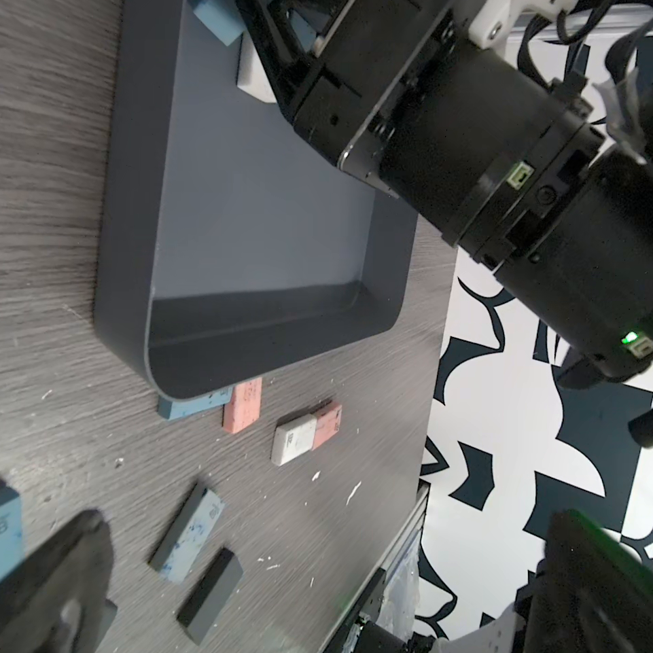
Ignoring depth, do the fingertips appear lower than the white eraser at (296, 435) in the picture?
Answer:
yes
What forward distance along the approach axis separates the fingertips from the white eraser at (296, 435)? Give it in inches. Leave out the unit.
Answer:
7.6
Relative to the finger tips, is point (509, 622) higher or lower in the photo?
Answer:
lower
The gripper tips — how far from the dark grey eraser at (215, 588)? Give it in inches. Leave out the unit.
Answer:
9.4
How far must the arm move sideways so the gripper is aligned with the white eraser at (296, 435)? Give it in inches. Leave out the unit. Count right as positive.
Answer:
-0.7
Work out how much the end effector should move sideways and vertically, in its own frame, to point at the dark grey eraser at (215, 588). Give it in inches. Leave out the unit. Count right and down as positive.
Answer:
(-2.6, 7.9)
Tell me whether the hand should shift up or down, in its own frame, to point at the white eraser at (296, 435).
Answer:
down
